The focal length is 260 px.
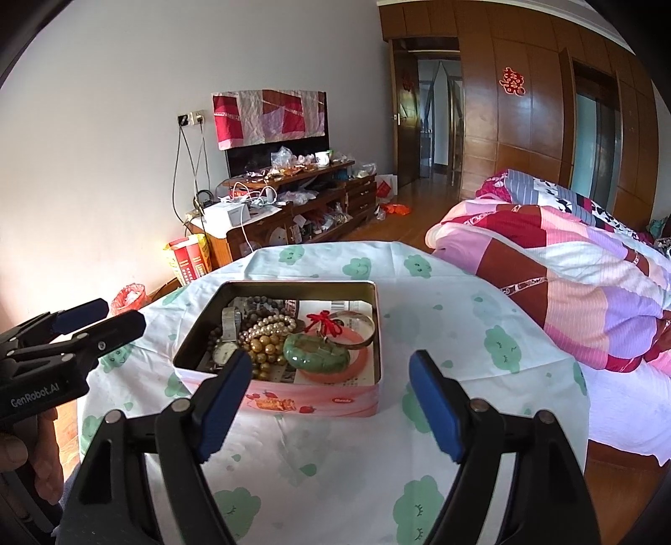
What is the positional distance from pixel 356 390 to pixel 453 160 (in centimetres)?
460.6

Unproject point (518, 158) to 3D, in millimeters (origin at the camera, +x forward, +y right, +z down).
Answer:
(1904, 2030, -1350)

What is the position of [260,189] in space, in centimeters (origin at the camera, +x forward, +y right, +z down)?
(130.4, -36.7, -52.4)

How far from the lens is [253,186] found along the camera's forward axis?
4.261 feet

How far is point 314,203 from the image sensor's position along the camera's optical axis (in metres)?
1.544

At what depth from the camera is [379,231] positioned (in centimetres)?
194.1

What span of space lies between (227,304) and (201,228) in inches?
44.71

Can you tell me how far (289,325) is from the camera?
0.938 feet

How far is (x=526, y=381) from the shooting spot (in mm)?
193

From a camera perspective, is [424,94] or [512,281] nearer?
[512,281]

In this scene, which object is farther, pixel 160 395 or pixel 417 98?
pixel 417 98

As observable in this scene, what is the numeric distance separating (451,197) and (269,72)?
8.443ft

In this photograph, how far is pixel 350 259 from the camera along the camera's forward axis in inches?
16.23

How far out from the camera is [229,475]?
158 millimetres

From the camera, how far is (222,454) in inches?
6.85

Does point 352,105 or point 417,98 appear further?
point 417,98

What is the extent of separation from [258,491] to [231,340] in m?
0.157

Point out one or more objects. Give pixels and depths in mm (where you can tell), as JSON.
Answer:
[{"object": "pink bangle", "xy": [357, 365]}, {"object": "metal bangle", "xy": [363, 331]}, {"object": "counter", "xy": [336, 461], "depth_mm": 171}, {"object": "open pink tin", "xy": [315, 398], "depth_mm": 192}]
